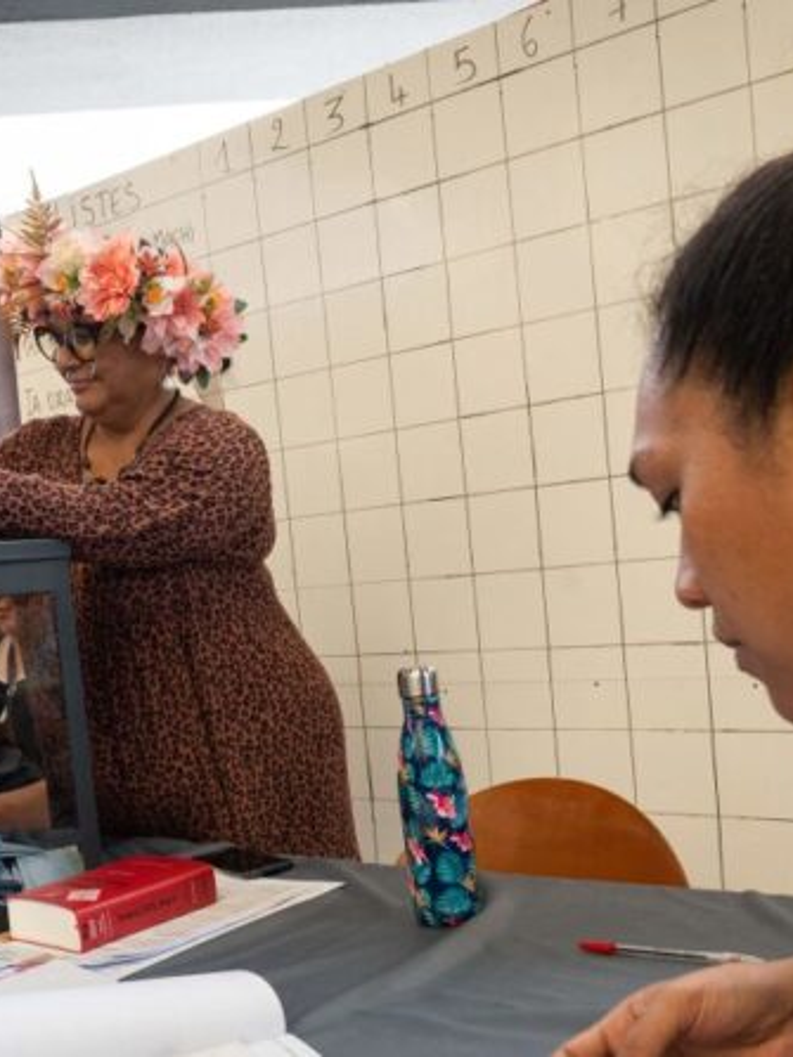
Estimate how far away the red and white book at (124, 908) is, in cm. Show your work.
Edge pixels: (11, 936), (212, 868)
True span: about 22.6 cm
Span in the image = sqrt((212 - 11)^2 + (936 - 868)^2) = 212 px
Focal length: about 1270 px
Distance from the camera = focal length * true span / span in the image = 1270 * 22.6 / 212 = 135.4 cm
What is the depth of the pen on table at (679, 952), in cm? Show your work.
Edge pixels: (578, 944), (758, 960)
True span: about 15.5 cm
Span in the image = sqrt((758 - 578)^2 + (960 - 944)^2) = 181 px
Distance from the camera = focal length * true span / span in the image = 1270 * 15.5 / 181 = 108.8 cm
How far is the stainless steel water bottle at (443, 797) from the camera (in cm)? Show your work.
Edge pixels: (419, 666), (448, 928)
True span: about 25.8 cm
Span in the image = sqrt((448 - 419)^2 + (928 - 666)^2) = 264 px
Distance from the camera = focal length * true span / span in the image = 1270 * 25.8 / 264 = 124.1 cm
